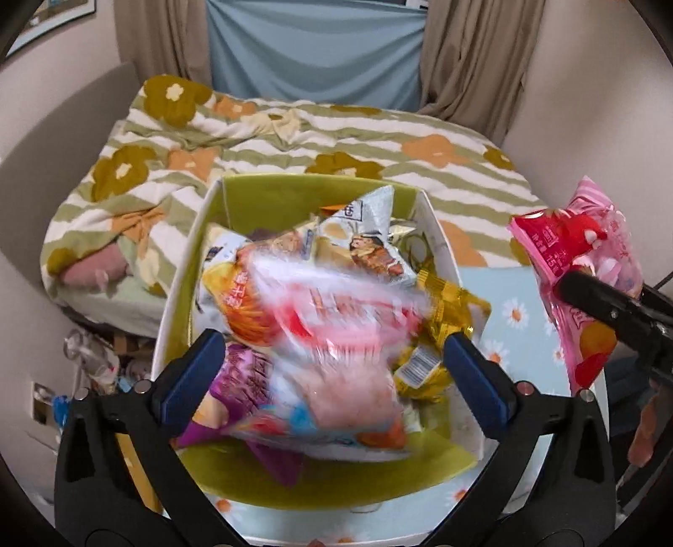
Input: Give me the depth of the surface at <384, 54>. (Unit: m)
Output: 1.044 m
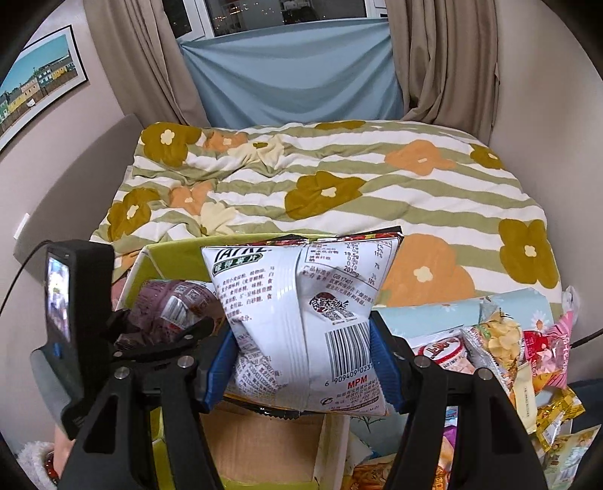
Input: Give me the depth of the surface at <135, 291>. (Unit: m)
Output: 0.228 m
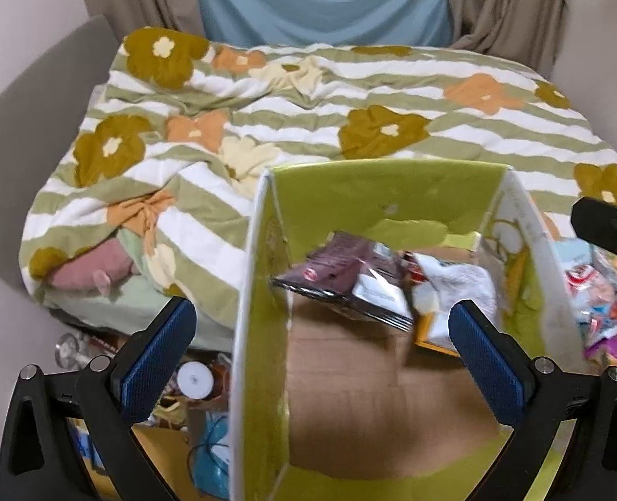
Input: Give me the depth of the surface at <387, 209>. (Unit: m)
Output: 0.298 m
